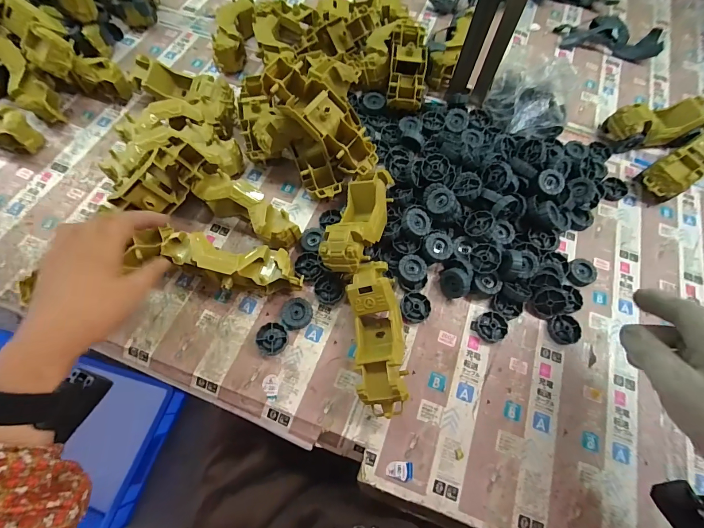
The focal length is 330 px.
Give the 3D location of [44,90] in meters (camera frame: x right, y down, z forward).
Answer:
(-0.479, -0.271, 0.521)

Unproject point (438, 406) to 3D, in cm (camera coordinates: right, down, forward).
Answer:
(10.4, 17.1, 38.8)

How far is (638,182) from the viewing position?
51.3cm

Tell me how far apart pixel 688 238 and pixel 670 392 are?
328mm

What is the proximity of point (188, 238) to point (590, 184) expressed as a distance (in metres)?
0.551

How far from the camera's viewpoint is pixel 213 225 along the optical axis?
18.95 inches

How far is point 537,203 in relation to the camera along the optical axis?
45.3cm

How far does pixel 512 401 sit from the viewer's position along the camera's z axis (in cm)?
39.2

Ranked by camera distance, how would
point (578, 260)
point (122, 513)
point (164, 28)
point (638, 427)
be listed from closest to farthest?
point (638, 427)
point (578, 260)
point (164, 28)
point (122, 513)

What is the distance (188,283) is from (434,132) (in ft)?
1.425

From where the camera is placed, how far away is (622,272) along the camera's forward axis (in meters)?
0.459

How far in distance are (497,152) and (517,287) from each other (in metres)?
0.205

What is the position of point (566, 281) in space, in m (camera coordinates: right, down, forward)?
(0.293, 0.023, 0.441)

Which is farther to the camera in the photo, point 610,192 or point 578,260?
point 610,192

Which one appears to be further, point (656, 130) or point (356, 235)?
point (656, 130)

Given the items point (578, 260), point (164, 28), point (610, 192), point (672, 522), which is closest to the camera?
point (672, 522)

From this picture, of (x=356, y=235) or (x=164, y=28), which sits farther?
(x=164, y=28)

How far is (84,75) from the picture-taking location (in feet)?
1.808

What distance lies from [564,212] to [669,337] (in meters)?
0.229

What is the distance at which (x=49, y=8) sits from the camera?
0.573 metres

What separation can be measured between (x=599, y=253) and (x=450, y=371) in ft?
0.959

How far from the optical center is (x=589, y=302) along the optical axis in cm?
43.5

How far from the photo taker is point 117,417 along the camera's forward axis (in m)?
0.853
